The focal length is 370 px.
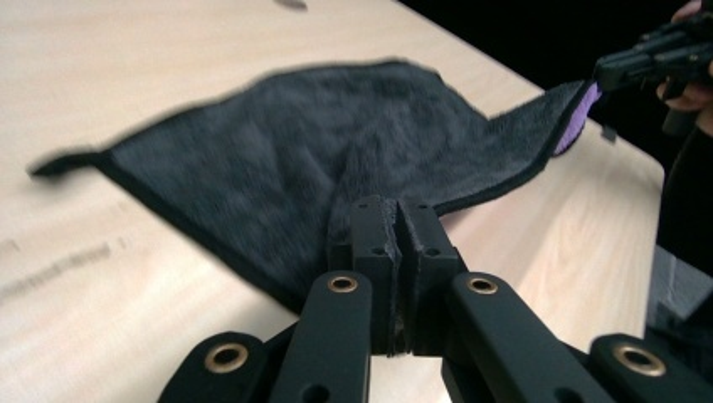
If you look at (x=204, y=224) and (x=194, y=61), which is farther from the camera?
(x=194, y=61)

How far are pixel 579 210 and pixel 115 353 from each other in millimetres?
381

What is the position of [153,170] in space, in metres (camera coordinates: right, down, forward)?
(-0.127, -0.020, 0.228)

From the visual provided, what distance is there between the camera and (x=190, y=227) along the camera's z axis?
0.684 feet

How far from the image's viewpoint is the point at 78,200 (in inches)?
7.79

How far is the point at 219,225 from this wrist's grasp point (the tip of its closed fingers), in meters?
0.137

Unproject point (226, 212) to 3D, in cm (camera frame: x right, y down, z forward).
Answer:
(-8.0, 0.7, 22.4)

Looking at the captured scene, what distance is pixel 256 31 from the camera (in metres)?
0.409

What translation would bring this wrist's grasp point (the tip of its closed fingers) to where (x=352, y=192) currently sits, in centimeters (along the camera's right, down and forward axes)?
(-1.3, -1.4, 15.0)

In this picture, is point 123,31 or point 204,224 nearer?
point 204,224

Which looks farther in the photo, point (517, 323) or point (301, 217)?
point (301, 217)

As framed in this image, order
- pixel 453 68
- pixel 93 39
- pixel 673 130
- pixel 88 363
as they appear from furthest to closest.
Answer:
pixel 453 68 > pixel 673 130 > pixel 93 39 > pixel 88 363

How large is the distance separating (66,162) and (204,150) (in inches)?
3.04

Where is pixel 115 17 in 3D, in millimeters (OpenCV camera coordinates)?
(-226, -173, 339)

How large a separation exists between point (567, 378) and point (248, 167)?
23.7 cm

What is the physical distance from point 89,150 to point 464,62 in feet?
1.614

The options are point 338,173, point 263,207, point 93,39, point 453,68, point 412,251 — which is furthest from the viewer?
point 453,68

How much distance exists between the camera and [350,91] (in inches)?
14.51

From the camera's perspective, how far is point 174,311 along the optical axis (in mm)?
175

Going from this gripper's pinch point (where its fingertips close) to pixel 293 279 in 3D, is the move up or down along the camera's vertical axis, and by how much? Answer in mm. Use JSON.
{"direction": "down", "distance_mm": 37}

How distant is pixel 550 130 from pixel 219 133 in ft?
0.846

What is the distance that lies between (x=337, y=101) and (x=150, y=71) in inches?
6.27

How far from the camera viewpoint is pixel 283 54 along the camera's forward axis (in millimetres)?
389

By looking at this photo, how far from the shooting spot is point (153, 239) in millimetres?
197

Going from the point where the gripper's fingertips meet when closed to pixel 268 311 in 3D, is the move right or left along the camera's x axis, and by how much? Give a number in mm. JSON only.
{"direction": "left", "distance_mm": 56}

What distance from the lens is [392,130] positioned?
0.333 metres

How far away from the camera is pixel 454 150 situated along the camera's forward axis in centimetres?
33.5
